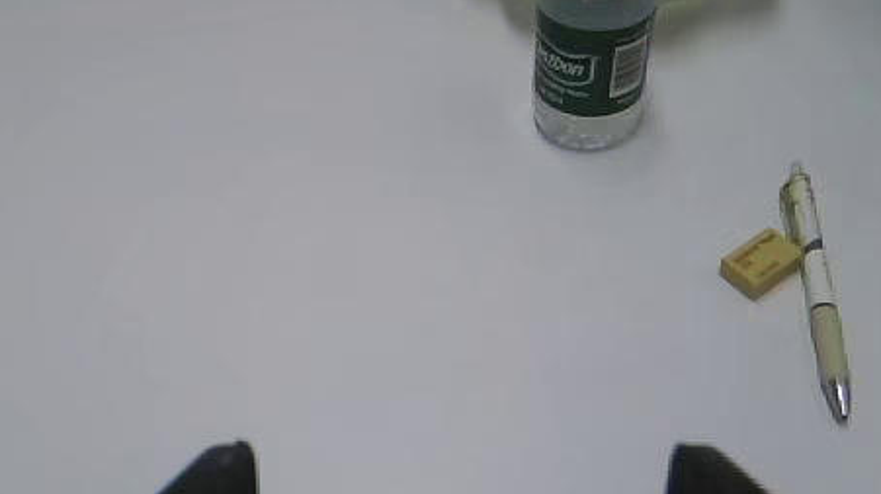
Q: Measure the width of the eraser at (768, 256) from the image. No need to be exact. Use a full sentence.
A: To fit around the eraser at (768, 256), the fingers should spread 0.02 m.
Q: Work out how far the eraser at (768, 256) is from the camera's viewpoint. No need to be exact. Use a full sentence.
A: Along the camera's viewing axis, the eraser at (768, 256) is 0.44 m out.
